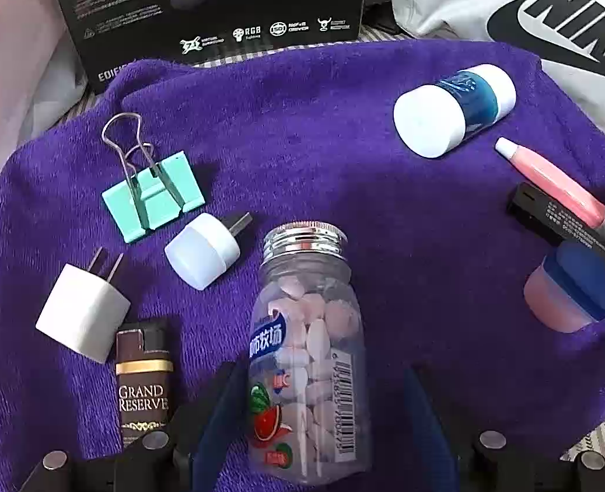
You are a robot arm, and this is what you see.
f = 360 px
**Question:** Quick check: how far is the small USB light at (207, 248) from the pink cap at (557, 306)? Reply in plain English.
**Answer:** The straight-line distance between the small USB light at (207, 248) and the pink cap at (557, 306) is 13.7 centimetres.

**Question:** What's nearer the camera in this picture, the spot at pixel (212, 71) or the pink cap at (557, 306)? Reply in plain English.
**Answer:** Measured from the camera, the closer of the spot at pixel (212, 71) and the pink cap at (557, 306) is the pink cap at (557, 306).

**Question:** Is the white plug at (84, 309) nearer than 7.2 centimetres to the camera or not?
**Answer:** No.

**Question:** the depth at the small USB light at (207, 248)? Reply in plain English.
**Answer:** In this image, the depth of the small USB light at (207, 248) is roughly 12.6 centimetres.

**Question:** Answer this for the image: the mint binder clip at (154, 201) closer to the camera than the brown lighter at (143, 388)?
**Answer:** No.

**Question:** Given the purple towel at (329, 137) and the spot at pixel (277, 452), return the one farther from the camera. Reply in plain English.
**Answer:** Between the purple towel at (329, 137) and the spot at pixel (277, 452), the one lying at greater depth is the purple towel at (329, 137).

